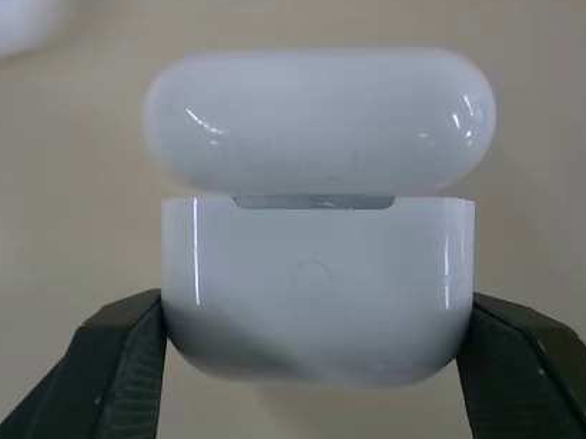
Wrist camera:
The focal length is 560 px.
Query: How wide does the lid measure? Use mm.
Result: 21 millimeters.
Query: Quick check: how far is the white case from the lid? Use mm.
Result: 27 millimeters.
Query: Work out how long the lid is. Use mm.
Result: 51 millimeters.
